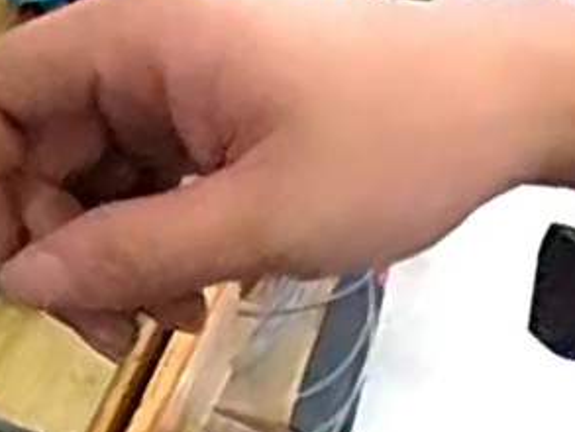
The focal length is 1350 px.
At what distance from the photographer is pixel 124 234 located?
0.905 ft

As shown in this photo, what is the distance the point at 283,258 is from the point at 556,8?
85 mm

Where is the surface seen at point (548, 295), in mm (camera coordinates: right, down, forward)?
(67, 20, 363)

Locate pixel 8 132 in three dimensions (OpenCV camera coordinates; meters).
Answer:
(-0.059, -0.018, 0.280)

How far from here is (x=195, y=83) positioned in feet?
0.890

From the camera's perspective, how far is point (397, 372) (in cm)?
149.6

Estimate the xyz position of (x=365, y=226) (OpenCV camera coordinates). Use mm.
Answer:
(16, 2, 284)

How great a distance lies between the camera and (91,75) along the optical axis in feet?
0.885

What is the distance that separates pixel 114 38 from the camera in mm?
268

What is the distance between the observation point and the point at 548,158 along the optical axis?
0.982 ft

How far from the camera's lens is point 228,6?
0.276 meters

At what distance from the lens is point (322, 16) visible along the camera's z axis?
28.4cm

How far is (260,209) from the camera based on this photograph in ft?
0.910
